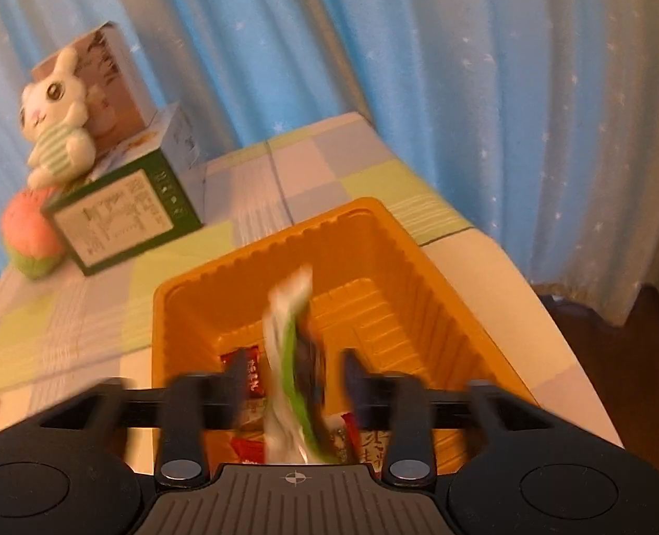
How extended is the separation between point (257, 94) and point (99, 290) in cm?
49.8

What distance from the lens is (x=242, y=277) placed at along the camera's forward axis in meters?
0.336

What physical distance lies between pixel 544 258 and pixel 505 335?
880 mm

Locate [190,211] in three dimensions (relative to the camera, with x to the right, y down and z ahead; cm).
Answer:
(-18.0, -7.2, 48.4)

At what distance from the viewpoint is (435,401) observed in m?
0.087

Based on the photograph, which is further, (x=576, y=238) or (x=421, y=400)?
(x=576, y=238)

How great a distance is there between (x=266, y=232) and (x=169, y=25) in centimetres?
42.6

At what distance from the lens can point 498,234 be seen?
0.877 m

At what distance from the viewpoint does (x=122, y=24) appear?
1.801 feet

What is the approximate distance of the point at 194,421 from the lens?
7.1 cm

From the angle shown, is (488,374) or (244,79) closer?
(488,374)

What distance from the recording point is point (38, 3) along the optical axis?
49.3cm

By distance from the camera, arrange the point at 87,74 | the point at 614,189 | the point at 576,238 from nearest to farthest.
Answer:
the point at 87,74 < the point at 614,189 < the point at 576,238

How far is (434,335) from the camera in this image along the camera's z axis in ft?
0.845

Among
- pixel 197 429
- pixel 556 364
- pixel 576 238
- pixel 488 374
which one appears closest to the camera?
pixel 197 429

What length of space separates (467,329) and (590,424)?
0.391ft

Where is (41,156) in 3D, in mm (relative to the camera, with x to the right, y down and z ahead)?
(-388, -153, 411)

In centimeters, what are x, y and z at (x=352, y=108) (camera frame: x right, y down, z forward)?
(4.6, -28.6, 66.5)

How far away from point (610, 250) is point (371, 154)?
811mm

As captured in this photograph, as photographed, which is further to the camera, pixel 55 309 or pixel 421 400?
pixel 55 309

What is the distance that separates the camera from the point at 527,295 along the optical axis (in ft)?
0.981

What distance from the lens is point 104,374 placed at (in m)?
0.352

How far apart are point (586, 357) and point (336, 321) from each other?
1.013 meters
